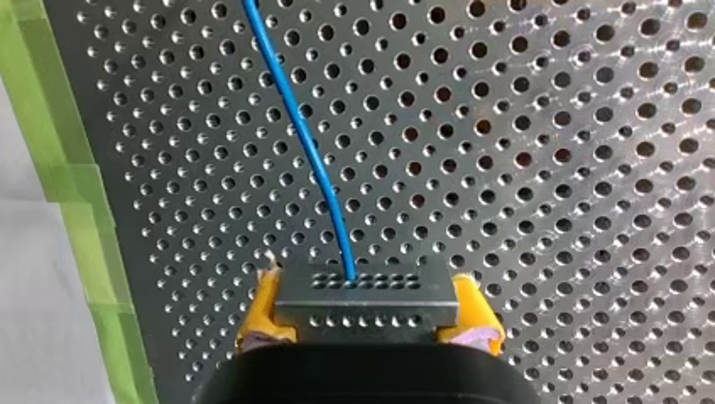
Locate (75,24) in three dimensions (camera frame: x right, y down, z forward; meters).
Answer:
(-0.173, -0.108, 0.316)

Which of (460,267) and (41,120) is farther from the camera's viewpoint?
(41,120)

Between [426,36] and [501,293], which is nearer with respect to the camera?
[426,36]

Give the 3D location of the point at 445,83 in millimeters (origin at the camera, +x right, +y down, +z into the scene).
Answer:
(48, -64, 279)

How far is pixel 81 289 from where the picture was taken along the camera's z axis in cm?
38.9

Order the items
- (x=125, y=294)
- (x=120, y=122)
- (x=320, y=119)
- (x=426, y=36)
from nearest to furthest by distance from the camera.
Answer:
(x=426, y=36)
(x=320, y=119)
(x=120, y=122)
(x=125, y=294)

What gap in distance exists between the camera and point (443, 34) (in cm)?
27.1

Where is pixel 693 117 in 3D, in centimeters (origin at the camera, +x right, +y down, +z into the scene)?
(16.9, -4.2, 25.8)

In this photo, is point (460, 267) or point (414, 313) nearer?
point (414, 313)

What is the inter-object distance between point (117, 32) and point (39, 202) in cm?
14.5

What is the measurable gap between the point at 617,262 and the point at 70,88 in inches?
13.88

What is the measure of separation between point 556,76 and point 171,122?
22.8 cm

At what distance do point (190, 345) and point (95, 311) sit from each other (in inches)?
3.14

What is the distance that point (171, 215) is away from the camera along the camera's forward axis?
346 millimetres

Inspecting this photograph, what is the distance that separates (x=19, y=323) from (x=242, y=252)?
9.18 inches

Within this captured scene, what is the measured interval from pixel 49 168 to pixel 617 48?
361mm

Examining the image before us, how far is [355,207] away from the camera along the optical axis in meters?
0.318

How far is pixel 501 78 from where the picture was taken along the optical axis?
272 millimetres

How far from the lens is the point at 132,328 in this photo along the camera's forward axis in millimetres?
389

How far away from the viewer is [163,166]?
334mm

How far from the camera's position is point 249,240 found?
1.113 feet

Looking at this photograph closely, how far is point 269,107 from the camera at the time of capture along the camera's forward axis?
30.5 cm

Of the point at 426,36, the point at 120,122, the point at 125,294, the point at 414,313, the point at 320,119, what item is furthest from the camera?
the point at 125,294
